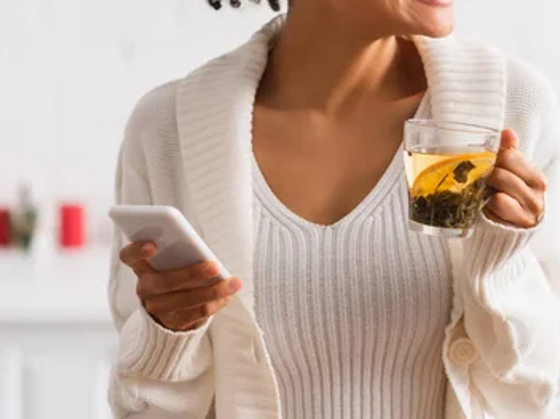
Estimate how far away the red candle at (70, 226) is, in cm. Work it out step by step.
Endpoints: (72, 203), (72, 249)
True size ≈ 7.2 cm
Size in the image = 249 − 203 = 46 px
Focal length ≈ 2330 px
Distance = focal length × true size ÷ size in the image = 2330 × 7.2 ÷ 46 = 364.7 cm
